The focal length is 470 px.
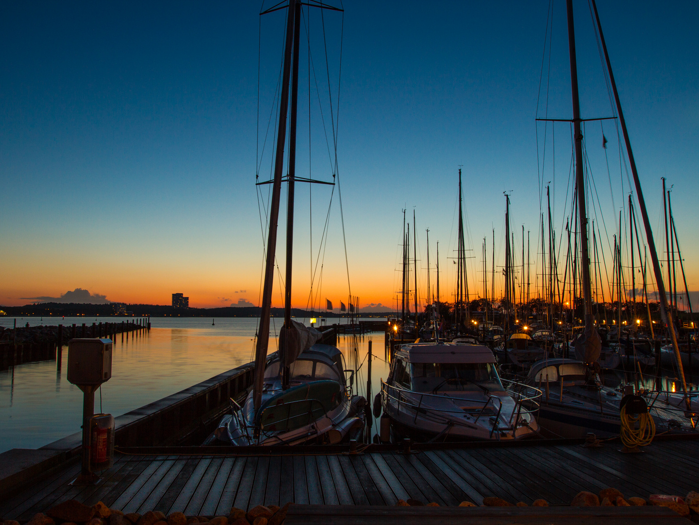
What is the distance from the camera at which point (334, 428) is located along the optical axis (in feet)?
33.0

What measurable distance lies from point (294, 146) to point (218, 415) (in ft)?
30.8

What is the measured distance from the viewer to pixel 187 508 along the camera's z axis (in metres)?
4.68

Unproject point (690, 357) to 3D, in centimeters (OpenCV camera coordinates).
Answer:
(2063, 576, 2916)

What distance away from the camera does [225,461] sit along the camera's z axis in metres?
6.11

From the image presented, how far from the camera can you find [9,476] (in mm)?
4869

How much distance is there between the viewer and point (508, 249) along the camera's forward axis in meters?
35.3

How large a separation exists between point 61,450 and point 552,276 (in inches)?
1295

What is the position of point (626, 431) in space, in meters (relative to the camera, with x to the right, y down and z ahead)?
(4.06, 2.48, 7.03)

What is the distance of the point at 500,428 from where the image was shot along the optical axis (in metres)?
10.2

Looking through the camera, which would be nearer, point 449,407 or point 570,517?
point 570,517

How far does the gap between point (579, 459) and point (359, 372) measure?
26.2 m

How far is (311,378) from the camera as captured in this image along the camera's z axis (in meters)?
13.7

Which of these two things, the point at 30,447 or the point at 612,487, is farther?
the point at 30,447

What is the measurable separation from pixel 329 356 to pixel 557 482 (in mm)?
9745

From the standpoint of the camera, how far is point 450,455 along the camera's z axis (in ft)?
21.8

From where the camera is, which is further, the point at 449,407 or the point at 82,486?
the point at 449,407

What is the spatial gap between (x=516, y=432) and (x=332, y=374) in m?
5.69

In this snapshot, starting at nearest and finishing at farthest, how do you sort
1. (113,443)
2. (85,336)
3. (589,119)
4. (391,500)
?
(391,500)
(113,443)
(589,119)
(85,336)

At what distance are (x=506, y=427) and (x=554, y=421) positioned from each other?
10.4 feet

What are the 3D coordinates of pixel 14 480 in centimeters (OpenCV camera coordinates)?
(-363, 235, 493)

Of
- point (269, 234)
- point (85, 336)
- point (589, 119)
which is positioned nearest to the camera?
point (269, 234)

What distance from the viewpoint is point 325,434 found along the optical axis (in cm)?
990
